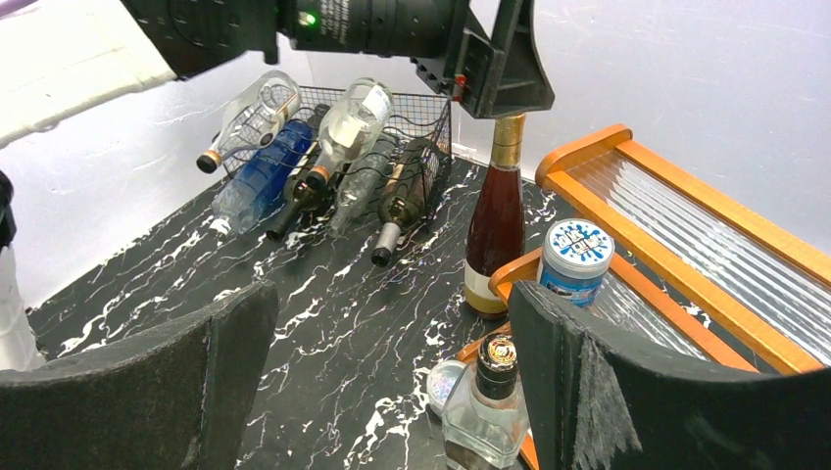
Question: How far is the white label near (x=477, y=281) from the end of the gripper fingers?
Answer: I'd put it at 417 mm.

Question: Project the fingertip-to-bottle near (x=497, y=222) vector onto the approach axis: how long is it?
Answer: 242 mm more.

